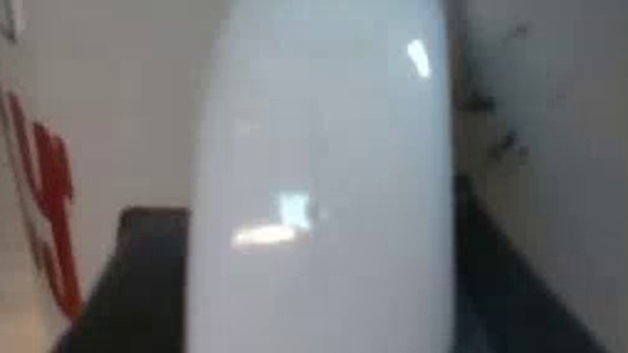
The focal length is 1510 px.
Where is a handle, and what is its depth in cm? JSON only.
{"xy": [322, 186], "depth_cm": 9.5}
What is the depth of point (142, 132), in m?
0.140
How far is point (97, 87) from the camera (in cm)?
14.1
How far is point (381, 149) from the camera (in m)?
0.098
